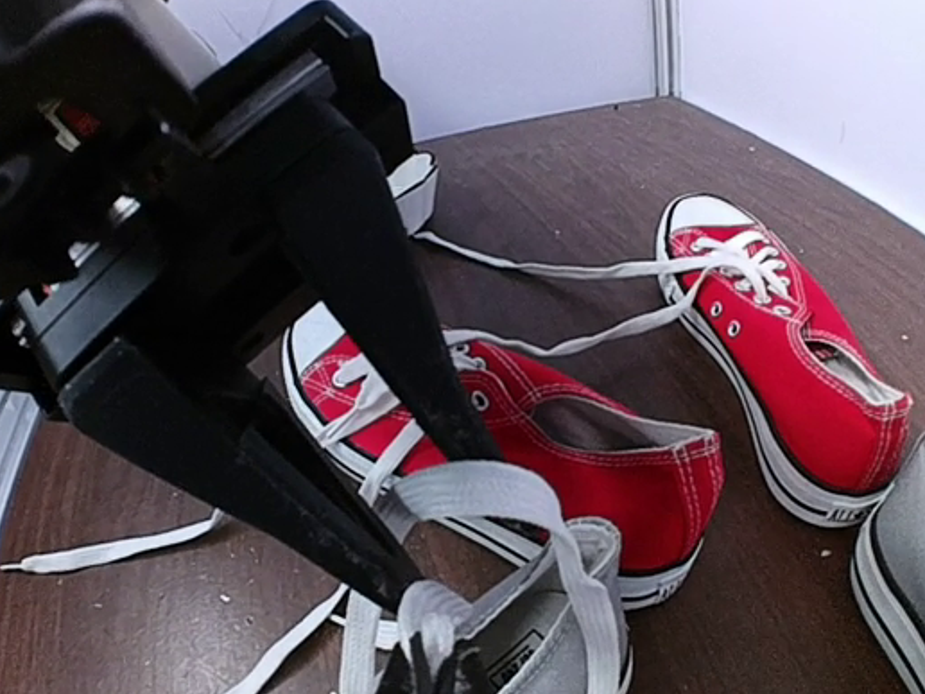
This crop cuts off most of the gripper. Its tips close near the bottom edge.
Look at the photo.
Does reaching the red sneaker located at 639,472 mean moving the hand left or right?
right
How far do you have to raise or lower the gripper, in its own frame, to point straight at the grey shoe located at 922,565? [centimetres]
down by 4.8
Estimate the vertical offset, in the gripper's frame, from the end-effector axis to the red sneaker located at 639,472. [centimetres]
down by 3.7
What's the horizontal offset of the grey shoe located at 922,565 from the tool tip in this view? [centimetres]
right by 17.3
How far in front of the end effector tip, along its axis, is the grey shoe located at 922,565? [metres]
0.047
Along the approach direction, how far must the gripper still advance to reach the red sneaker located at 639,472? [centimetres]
10.4
